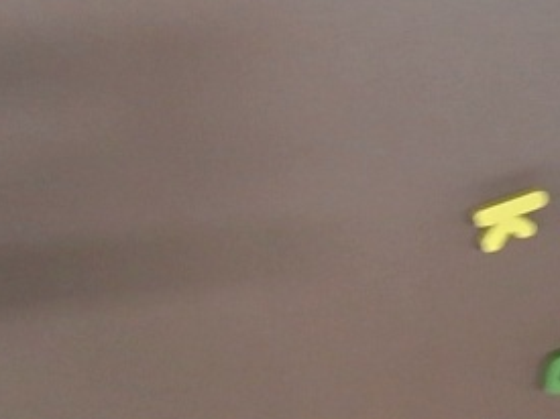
camera-to-yellow letter near x=510, y=218 distance - 372 mm
Euclidean the spot at x=218, y=184–the yellow letter near x=510, y=218 - 137 mm
point-to-point distance the spot at x=355, y=171–the spot at x=349, y=161 - 6 mm
lens-to-spot at x=349, y=161 distance - 368 mm
the spot at x=406, y=21 distance from viewpoint - 349 mm
lens-to-spot at x=172, y=257 distance - 380 mm
depth to the spot at x=355, y=171 - 370 mm
